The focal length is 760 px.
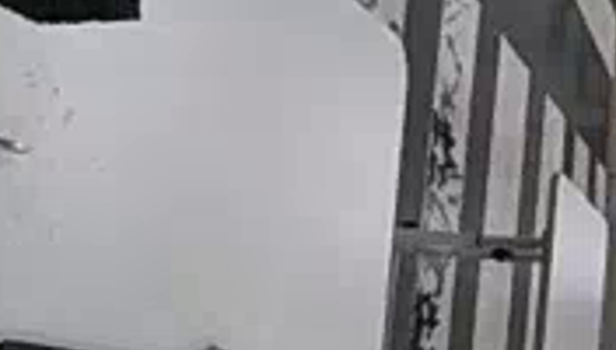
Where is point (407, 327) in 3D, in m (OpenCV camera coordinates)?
(0.349, 0.530, 2.595)

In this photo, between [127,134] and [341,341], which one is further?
[341,341]

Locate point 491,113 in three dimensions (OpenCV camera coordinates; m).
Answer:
(0.823, -0.273, 3.331)

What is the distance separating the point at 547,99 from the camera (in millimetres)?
4233

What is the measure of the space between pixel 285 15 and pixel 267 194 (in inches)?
4.81

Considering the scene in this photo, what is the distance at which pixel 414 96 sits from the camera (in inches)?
101.07

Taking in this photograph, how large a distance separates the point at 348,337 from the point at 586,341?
1.152 m

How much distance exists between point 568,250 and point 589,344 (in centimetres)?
35.6

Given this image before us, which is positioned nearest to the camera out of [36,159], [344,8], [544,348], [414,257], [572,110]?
[36,159]

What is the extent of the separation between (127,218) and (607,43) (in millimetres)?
6219

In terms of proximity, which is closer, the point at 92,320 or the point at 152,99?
the point at 92,320

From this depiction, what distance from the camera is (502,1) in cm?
340.8

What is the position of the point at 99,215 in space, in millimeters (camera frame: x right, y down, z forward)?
(-100, 20, 389)

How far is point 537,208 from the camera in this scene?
411.4 centimetres

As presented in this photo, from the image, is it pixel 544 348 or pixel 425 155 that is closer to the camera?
pixel 544 348

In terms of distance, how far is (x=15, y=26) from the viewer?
1.141 ft

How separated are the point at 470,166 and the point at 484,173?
0.187m

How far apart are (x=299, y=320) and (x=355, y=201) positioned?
0.118m

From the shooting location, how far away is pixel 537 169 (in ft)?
13.389

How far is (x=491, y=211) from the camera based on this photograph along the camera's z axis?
133.45 inches

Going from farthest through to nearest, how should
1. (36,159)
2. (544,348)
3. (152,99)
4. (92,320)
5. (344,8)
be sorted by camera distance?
(544,348) > (344,8) > (152,99) > (92,320) > (36,159)

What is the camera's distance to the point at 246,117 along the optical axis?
0.491 metres

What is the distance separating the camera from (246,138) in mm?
492
